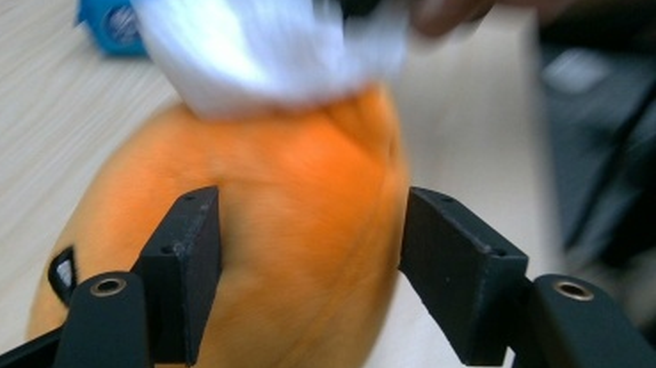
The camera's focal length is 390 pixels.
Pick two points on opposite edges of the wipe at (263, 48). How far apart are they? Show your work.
Actual size ~ 9.0 cm
Endpoints: (146, 48), (404, 48)
Size in pixels = 404 - 146 = 258 px
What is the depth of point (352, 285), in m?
0.087
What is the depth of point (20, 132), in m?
0.269
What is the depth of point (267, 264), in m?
0.087
